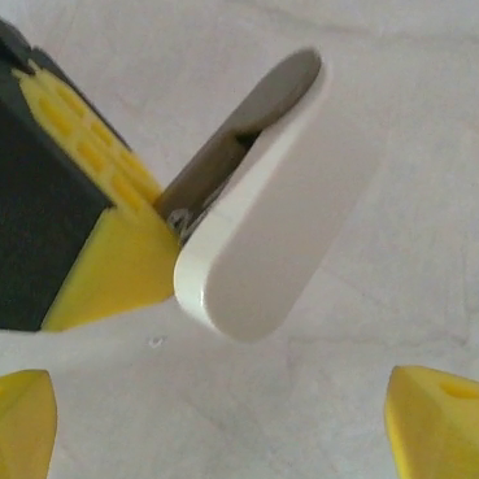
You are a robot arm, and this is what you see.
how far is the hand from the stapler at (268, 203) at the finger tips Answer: 1.6 in.
